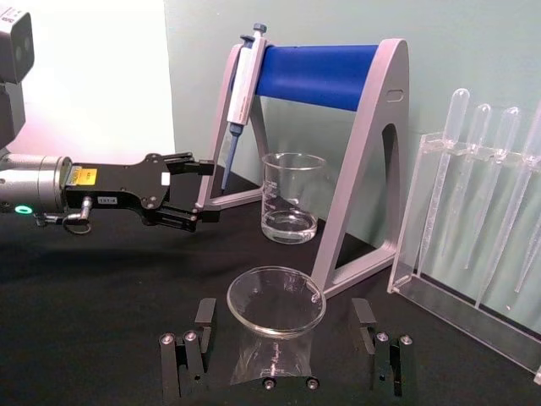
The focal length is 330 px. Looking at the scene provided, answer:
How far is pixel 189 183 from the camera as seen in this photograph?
708 millimetres

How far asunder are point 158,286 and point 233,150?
0.220 m

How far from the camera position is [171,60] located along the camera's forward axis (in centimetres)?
97.6

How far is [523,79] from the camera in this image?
1.020 feet

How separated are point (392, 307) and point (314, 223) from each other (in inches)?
6.78

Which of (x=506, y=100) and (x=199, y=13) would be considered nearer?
(x=506, y=100)

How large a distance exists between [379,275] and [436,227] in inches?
3.59

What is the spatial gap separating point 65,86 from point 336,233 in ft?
2.893

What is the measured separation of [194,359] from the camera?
126mm

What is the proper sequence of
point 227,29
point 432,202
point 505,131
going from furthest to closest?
point 227,29
point 432,202
point 505,131

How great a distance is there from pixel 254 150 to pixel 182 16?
446 mm

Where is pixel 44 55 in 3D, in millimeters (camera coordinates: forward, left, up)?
(837, 569, 376)

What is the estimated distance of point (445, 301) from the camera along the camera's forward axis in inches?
14.78

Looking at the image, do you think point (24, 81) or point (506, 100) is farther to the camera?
point (24, 81)

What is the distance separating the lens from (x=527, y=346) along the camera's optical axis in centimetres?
31.9

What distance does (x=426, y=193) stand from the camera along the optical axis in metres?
0.357

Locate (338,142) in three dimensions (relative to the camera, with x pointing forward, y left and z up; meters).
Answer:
(0.519, -0.109, 0.095)

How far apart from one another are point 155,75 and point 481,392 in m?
1.031

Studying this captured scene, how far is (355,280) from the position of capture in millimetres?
399

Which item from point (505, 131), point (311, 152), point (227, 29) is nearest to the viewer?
point (505, 131)

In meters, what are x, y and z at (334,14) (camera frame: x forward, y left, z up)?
(0.472, -0.094, 0.270)

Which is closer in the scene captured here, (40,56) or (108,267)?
(108,267)

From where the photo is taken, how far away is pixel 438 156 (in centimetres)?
33.7
